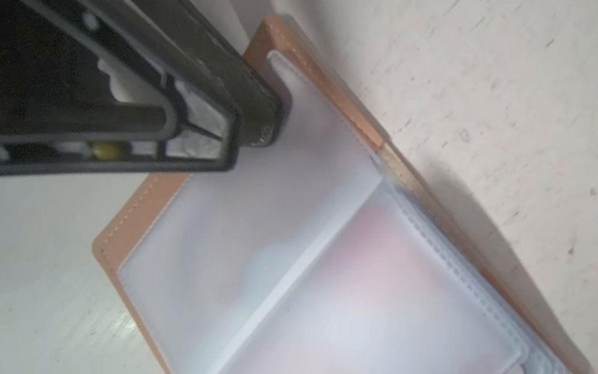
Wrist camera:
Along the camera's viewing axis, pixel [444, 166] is 9.8 centimeters out.
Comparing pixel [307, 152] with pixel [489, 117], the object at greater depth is pixel [307, 152].
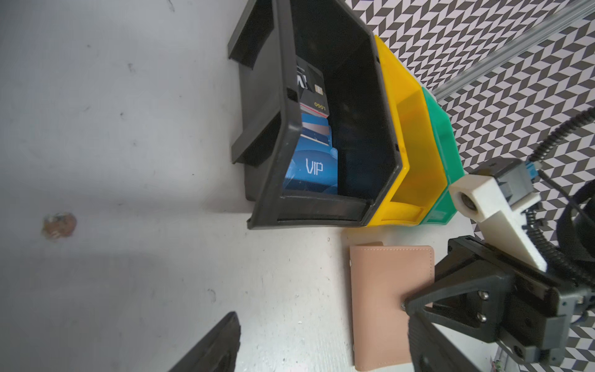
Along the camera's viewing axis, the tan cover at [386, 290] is 18.8 centimeters out.
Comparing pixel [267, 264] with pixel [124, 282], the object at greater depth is pixel [267, 264].
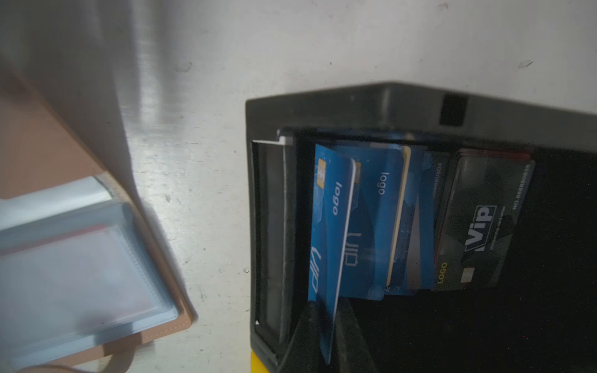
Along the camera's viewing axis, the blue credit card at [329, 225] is 7.9 centimeters out.
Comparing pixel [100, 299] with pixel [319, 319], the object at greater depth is pixel [100, 299].
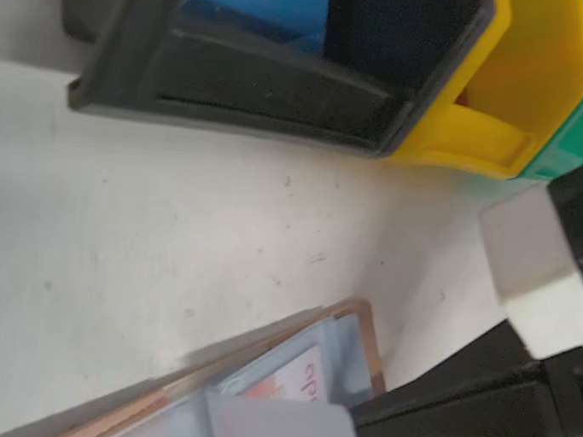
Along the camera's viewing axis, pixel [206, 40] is 14.0 centimeters out.
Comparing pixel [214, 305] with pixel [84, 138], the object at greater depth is pixel [214, 305].
